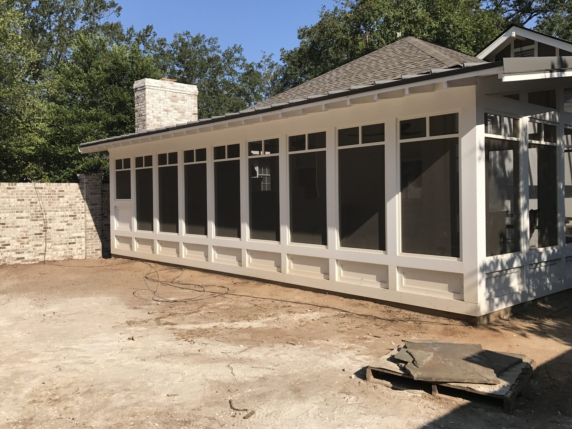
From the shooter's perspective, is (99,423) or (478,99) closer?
(99,423)

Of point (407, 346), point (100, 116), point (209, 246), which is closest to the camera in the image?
point (407, 346)

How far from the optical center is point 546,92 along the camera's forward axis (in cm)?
806

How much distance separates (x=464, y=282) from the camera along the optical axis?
6830 millimetres

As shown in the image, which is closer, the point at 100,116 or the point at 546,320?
the point at 546,320

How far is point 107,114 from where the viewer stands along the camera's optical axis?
21665 millimetres

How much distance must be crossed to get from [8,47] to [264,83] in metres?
35.3

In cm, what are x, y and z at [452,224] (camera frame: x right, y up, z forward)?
(230, -14, 701)

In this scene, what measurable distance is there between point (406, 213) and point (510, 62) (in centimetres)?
255

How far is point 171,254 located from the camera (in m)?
12.4

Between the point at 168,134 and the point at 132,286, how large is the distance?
3413mm

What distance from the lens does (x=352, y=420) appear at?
13.3 ft

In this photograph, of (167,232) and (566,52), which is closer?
(566,52)

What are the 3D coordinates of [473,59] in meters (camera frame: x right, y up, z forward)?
(3.19, 2.63, 8.56)

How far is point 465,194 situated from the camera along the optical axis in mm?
6829

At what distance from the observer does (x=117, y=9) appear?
42982 millimetres

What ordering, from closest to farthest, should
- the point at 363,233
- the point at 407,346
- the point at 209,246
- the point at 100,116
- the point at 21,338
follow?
the point at 407,346, the point at 21,338, the point at 363,233, the point at 209,246, the point at 100,116

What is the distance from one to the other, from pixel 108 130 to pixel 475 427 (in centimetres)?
2120

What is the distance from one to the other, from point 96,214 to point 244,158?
6940mm

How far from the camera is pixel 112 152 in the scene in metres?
14.5

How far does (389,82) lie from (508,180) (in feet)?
7.49

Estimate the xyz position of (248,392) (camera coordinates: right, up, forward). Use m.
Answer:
(-0.34, -1.64, 4.64)

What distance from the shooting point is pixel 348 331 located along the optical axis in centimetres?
676
